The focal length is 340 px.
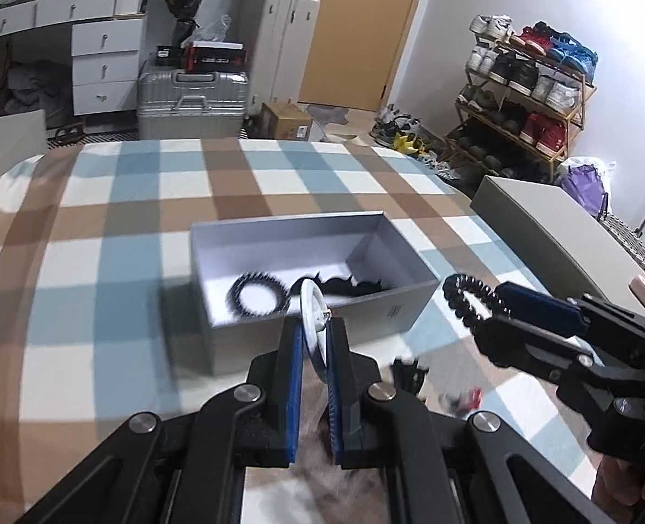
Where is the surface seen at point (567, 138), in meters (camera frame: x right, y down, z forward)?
(1.090, -0.527, 1.125)

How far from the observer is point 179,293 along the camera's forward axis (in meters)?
0.267

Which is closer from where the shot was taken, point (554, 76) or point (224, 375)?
point (224, 375)

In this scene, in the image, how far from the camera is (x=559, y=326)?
0.146m

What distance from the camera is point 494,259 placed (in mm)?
432

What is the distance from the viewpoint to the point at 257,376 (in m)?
0.090

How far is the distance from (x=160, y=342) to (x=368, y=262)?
0.210 meters

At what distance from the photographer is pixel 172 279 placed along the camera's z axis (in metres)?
0.275

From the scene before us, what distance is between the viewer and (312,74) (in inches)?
79.76

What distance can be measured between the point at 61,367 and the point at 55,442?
2.34 inches

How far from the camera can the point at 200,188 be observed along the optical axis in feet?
1.264

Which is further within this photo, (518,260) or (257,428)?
(518,260)

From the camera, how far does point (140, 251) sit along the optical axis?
0.288 meters

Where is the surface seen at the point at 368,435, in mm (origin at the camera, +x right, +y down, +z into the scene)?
(11, 40, 70)

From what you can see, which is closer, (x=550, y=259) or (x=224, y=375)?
(x=224, y=375)

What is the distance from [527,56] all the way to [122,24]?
72.77 inches

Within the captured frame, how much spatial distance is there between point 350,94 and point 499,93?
1158 mm

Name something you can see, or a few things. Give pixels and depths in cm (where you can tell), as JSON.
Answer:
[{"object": "grey box", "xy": [225, 342], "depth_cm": 19.6}, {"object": "checked tablecloth", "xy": [94, 309], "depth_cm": 22.8}, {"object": "white round pin badge", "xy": [314, 312], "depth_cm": 12.5}, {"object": "black spiral tie", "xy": [255, 295]}]
